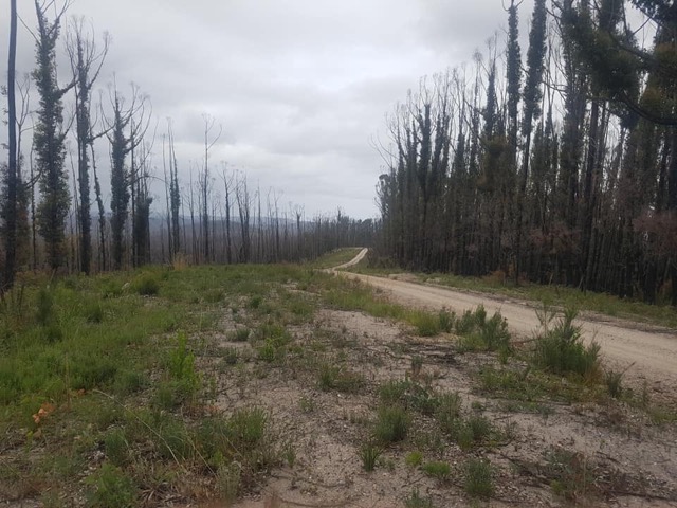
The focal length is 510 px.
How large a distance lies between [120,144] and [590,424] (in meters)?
39.8

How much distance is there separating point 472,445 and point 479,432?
0.20 metres

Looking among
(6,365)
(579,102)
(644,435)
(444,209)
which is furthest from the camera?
(444,209)

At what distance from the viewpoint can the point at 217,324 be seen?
32.6 feet

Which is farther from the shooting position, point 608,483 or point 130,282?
point 130,282

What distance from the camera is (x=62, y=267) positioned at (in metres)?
31.0

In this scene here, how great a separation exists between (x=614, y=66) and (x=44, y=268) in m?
28.0

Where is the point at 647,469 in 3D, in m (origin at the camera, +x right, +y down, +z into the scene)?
(2.60, 1.81, 4.28)

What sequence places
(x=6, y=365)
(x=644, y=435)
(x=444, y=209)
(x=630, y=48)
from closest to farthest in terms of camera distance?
(x=644, y=435) < (x=6, y=365) < (x=630, y=48) < (x=444, y=209)

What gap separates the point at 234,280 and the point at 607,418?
596 inches

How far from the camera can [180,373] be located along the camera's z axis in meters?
5.95

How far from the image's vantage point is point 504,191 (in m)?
31.8

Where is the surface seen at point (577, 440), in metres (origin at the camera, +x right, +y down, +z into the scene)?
(2.24, 1.76, 4.78)

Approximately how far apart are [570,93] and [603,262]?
9.05 meters

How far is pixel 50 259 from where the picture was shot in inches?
1218

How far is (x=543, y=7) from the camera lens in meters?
27.4

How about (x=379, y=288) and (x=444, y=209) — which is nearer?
(x=379, y=288)

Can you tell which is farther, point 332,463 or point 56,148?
point 56,148

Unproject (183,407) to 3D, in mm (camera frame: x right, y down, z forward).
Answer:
(-1632, 1621, 5355)

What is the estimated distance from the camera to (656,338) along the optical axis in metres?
10.3

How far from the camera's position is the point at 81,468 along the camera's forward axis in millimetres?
4164

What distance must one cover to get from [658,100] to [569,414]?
11.7 meters

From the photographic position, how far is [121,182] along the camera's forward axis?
129ft
